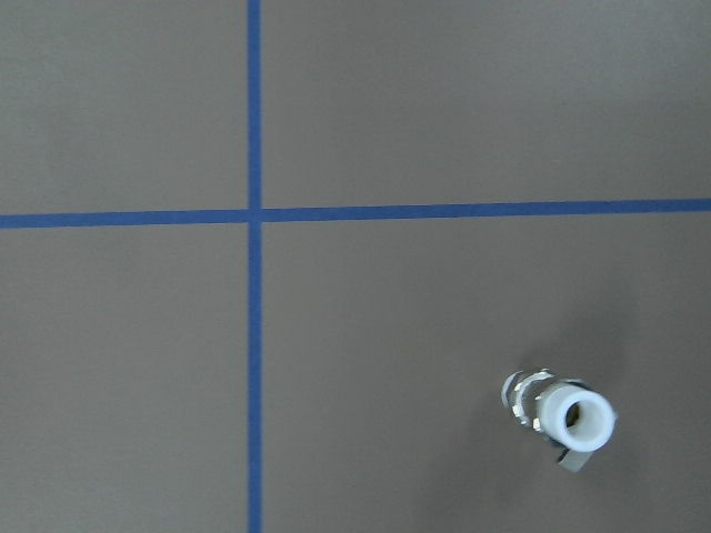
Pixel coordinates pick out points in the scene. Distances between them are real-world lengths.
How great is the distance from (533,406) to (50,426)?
1.096ft

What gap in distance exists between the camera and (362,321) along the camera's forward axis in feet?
1.256

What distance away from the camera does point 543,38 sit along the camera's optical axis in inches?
15.85

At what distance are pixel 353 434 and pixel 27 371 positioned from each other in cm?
24.1

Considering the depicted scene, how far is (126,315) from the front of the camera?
1.237 ft

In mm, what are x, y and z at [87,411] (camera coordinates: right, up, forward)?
(-194, -103, 372)

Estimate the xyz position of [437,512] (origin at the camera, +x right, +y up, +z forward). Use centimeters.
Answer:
(6.0, -17.8, 37.6)

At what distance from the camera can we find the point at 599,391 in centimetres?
38.7

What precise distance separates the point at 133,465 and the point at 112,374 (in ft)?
0.220

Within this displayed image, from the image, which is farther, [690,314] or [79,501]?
[690,314]

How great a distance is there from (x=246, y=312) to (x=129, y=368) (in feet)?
0.304

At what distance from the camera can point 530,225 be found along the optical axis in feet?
1.288

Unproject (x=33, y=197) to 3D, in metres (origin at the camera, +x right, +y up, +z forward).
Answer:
(-0.238, 0.053, 0.380)

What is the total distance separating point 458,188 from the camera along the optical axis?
392 millimetres

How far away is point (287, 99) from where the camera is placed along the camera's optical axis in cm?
39.1

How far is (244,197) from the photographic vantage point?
386 mm

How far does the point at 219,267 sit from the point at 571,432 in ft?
0.849

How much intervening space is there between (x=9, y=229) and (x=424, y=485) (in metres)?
0.359

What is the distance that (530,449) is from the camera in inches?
15.05
